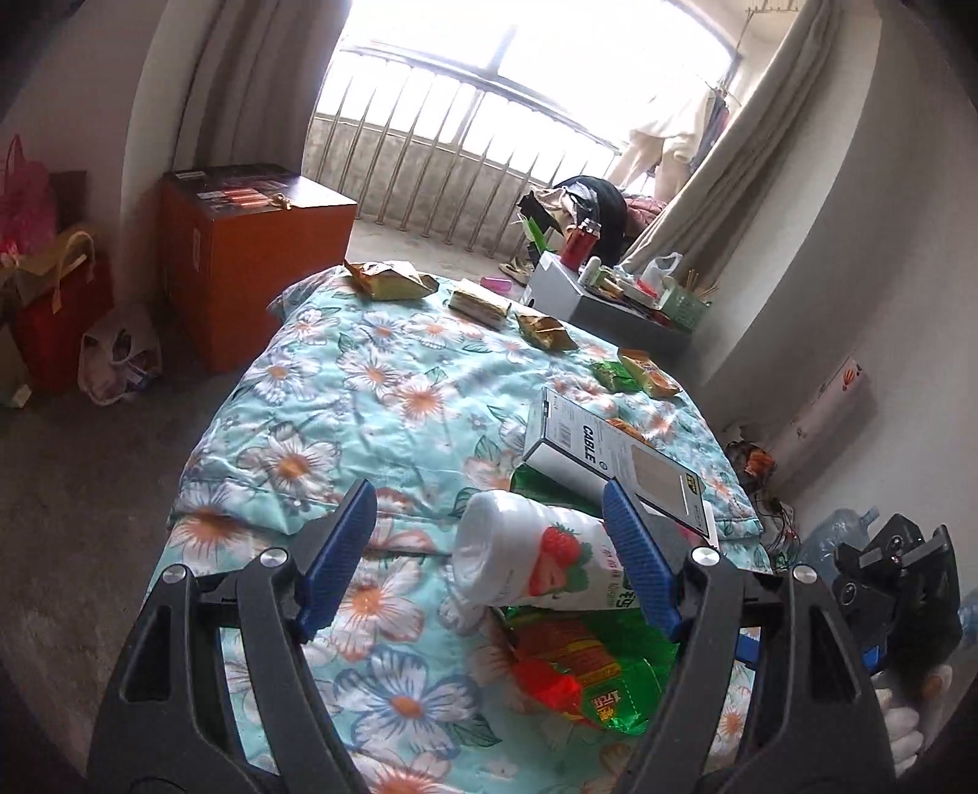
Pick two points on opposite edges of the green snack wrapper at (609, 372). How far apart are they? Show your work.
True span ~ 5.8 cm
Edges: (600, 361), (627, 393)
Span in pixels = sqrt((627 - 600)**2 + (393 - 361)**2) = 42 px
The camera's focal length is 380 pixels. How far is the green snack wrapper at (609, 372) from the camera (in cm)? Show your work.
Distance = focal length * true span / span in pixels = 380 * 5.8 / 42 = 52.5 cm
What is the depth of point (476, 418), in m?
0.322
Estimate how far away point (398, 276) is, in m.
0.429
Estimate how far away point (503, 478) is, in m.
0.287
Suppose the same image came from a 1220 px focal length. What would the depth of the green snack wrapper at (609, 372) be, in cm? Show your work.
Distance = focal length * true span / span in pixels = 1220 * 5.8 / 42 = 168.5 cm
